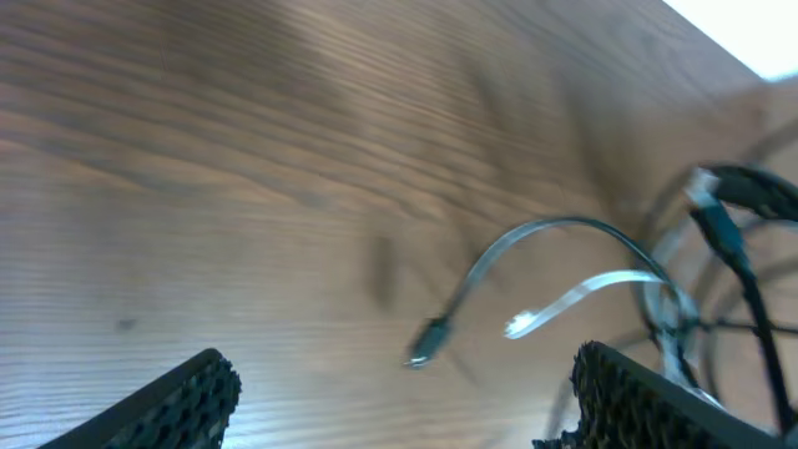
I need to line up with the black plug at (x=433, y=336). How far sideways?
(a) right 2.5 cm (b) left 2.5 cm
(a)

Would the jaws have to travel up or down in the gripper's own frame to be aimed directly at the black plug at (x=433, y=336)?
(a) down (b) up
(a)

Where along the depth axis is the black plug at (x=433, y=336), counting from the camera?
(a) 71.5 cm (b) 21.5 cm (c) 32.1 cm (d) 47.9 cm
(c)

